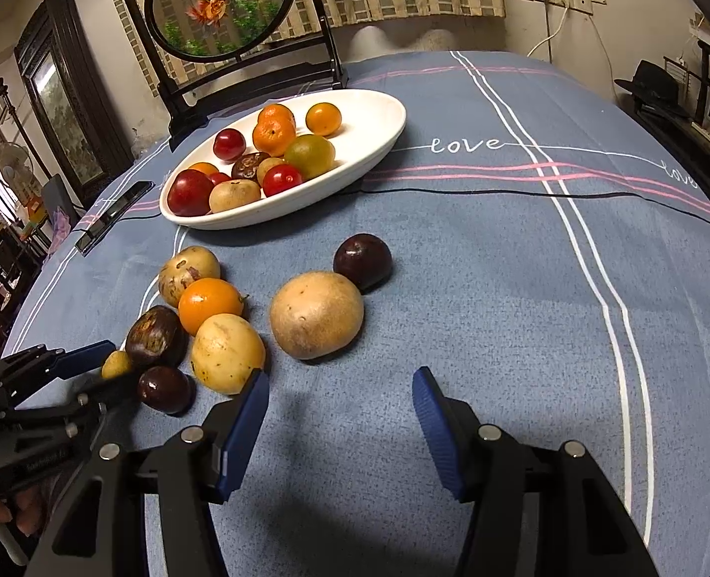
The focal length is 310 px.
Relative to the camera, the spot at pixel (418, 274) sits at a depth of 0.163 metres.
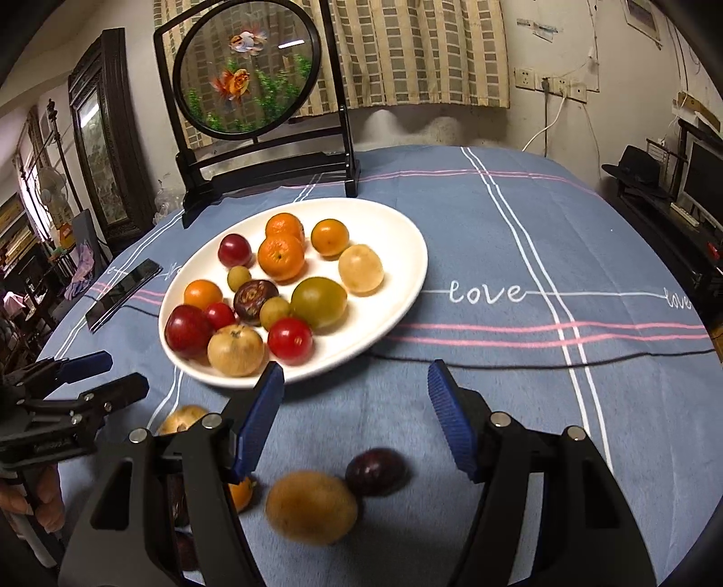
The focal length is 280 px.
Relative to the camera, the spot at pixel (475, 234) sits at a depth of 0.272 metres.
